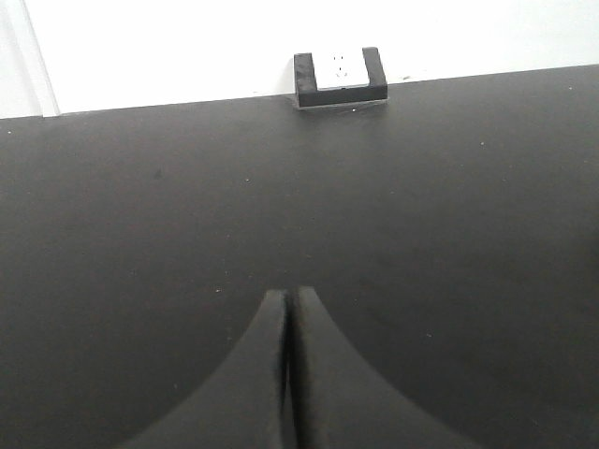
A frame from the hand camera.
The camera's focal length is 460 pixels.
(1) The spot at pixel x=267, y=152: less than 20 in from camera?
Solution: no
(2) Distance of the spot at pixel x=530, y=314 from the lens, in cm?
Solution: 31.1 cm
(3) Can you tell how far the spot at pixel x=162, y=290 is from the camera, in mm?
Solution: 365 mm
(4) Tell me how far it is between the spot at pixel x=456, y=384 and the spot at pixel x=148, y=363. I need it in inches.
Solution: 7.5 in
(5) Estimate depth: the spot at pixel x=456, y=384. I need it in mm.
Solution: 268 mm
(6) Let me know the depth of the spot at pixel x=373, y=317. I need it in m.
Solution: 0.320 m
